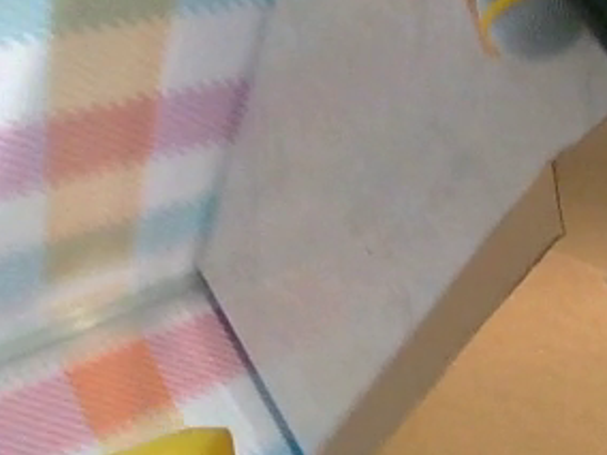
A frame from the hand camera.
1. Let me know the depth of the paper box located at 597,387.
about 0.332 m
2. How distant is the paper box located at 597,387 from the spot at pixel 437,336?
about 0.084 m
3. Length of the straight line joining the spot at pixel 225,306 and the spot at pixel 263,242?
about 0.162 m
